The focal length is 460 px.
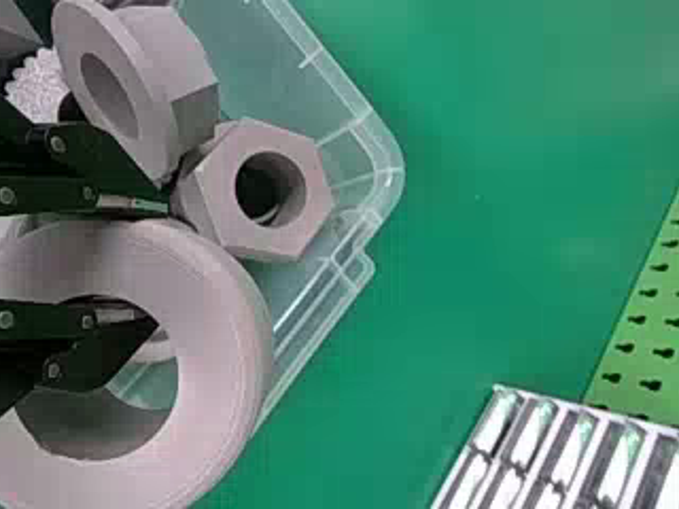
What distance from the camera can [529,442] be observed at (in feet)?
1.45

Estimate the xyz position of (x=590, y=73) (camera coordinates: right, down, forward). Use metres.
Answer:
(0.369, -0.267, 0.661)

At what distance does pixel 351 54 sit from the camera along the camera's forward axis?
1.520 ft

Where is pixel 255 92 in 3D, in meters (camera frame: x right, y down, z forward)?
(-0.061, -0.119, 0.338)

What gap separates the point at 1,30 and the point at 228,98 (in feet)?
0.48

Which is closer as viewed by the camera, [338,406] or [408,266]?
[338,406]

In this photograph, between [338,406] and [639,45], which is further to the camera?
[639,45]

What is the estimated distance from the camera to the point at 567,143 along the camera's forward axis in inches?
24.63

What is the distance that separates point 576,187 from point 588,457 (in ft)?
1.23

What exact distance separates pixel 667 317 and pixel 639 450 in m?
0.32

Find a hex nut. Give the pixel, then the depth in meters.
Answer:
(217, 196), 0.285 meters

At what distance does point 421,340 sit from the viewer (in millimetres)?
488

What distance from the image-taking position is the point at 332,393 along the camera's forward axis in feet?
1.43

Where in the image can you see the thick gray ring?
(221, 350)

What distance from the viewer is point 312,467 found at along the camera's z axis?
16.59 inches

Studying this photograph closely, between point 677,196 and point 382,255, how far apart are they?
600 mm

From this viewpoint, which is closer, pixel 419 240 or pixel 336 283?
pixel 336 283

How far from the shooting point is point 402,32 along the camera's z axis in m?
0.50

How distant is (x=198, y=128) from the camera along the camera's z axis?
274mm
